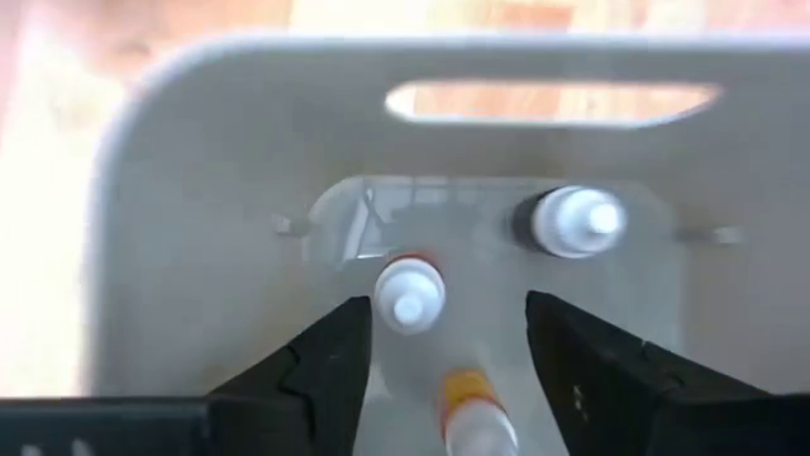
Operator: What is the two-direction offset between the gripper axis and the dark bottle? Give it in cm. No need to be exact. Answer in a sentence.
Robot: In the wrist camera view, aligning the jaws with the dark bottle takes a move of 4 cm right and 2 cm up.
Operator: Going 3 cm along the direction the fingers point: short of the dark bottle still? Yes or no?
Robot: no
